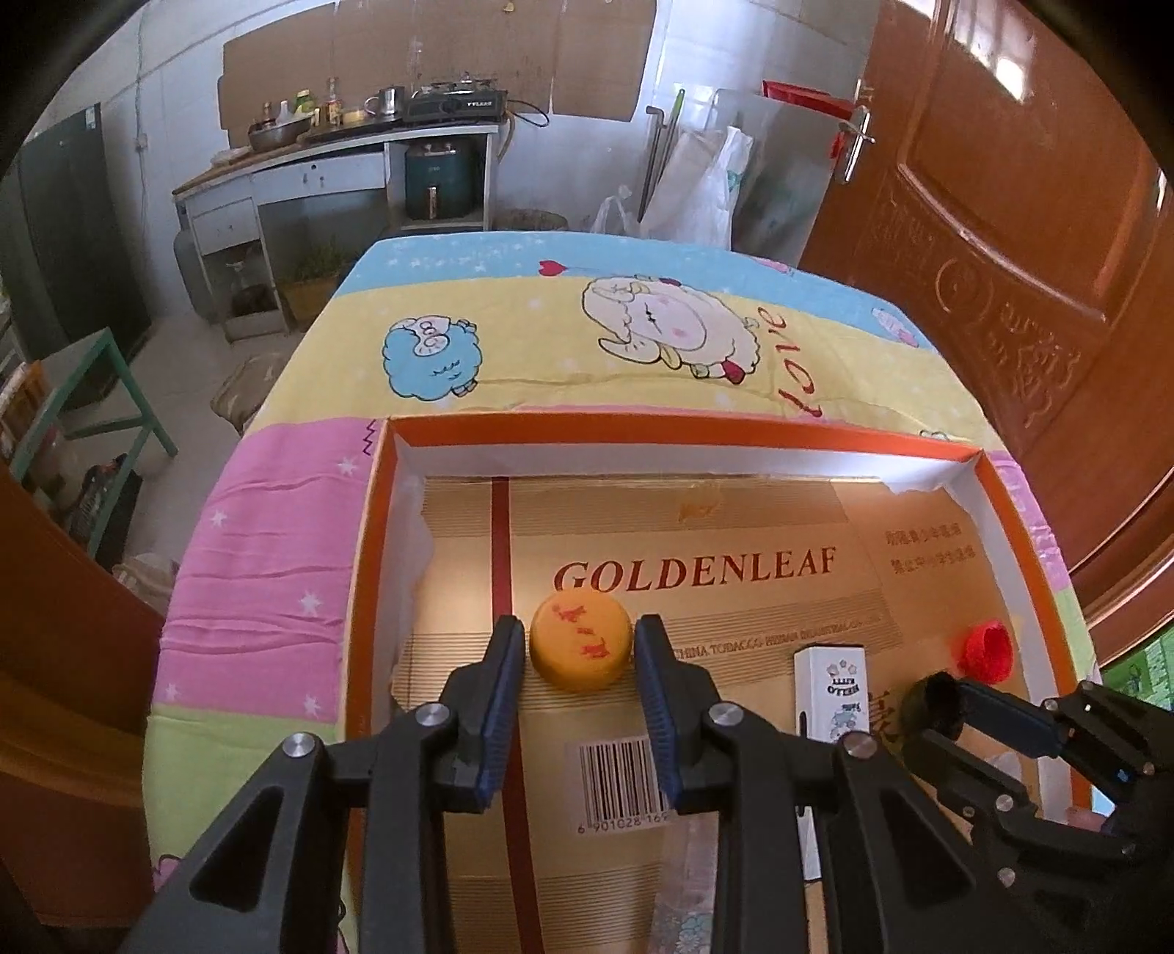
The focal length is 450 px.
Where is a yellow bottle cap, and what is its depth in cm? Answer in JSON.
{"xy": [580, 643], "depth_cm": 11.7}
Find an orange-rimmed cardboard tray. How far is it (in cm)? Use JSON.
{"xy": [382, 514], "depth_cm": 12.4}
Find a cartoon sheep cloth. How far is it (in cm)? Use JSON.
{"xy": [514, 346], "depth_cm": 21.7}
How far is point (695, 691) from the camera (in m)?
0.09
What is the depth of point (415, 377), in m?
0.20
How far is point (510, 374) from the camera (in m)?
0.20
